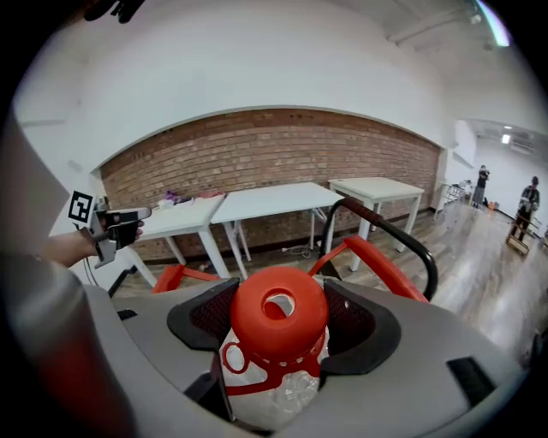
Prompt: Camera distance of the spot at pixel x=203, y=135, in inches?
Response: 35.1 inches.

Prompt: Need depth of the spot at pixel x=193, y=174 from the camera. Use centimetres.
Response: 100.5 centimetres.

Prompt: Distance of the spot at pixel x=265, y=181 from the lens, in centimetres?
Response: 116.5 centimetres.

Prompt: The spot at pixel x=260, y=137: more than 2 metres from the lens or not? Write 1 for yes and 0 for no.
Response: 0

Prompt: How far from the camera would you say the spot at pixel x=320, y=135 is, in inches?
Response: 42.0 inches.

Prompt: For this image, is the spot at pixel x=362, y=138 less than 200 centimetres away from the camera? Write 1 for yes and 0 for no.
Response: 1

